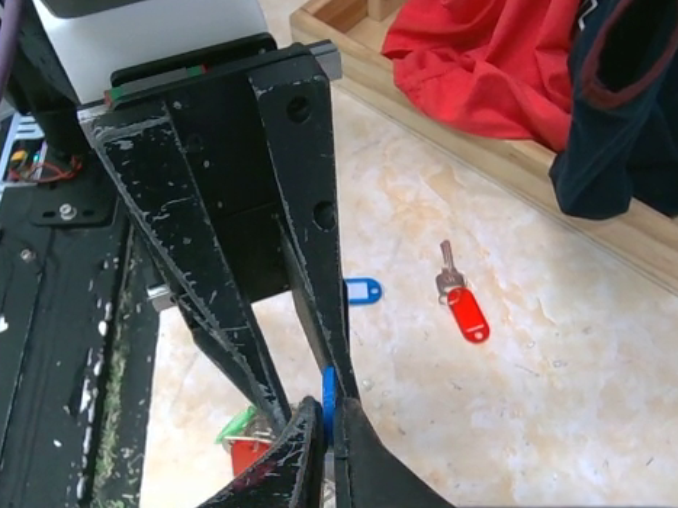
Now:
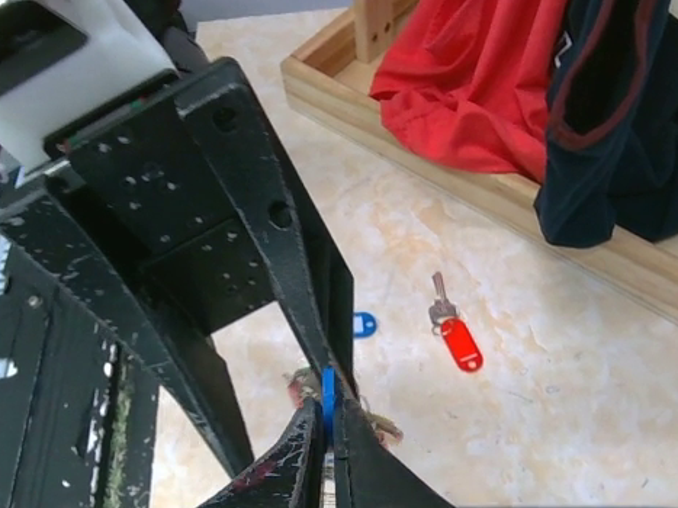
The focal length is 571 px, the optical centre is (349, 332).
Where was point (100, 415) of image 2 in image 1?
[94, 375]
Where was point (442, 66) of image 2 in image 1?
[459, 24]
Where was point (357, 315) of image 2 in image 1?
[362, 282]
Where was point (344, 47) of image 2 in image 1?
[356, 2]
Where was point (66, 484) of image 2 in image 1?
[57, 443]
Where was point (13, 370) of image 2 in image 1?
[4, 326]
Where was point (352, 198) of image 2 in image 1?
[359, 160]
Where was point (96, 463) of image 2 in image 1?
[89, 423]
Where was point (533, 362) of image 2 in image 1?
[541, 335]
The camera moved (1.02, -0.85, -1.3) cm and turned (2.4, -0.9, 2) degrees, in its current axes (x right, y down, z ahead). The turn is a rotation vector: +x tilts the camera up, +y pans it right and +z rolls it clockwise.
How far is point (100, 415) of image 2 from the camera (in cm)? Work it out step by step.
Match in image 1: (94, 375)
Lens distortion: small
With the camera's turn undone = (94, 375) rotated by (-2.4, 0.9, -2) degrees = (106, 407)
Shift in y = 407 − 415 = -8 px, too small to triangulate
Depth ≈ 45.2 cm
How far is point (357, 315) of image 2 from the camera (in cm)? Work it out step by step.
Match in image 1: (362, 282)
Lens distortion: small
With the camera's turn undone = (362, 282) rotated by (-2.4, 0.9, -2) degrees = (370, 305)
Shift in x = 370 − 357 = 13 px
Pixels from centre = 370 − 349 = 21 px
Depth = (focal length × move right − pixels from centre × move ahead) ÷ shift = (571 × 1.02 − 21 × (-1.3)) ÷ 13 = (582.42 − (-27.3)) ÷ 13 = 609.72 ÷ 13 = 46.9 cm
